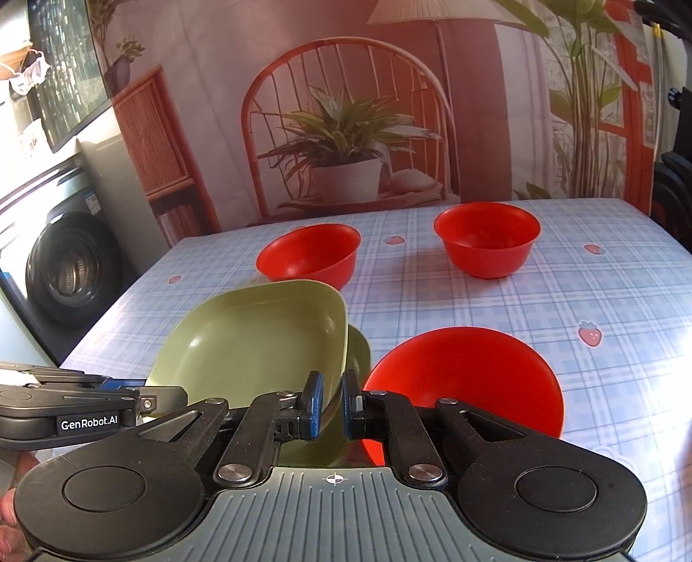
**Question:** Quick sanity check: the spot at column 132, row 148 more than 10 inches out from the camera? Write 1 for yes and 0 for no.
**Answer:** 1

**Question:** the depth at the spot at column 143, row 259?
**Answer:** The camera is 53.9 inches from the spot at column 143, row 259.

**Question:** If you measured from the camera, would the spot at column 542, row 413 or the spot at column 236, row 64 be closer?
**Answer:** The spot at column 542, row 413 is closest.

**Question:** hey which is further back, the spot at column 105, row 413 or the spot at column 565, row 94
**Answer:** The spot at column 565, row 94.

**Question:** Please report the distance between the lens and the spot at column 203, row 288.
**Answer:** That's 17.6 inches.

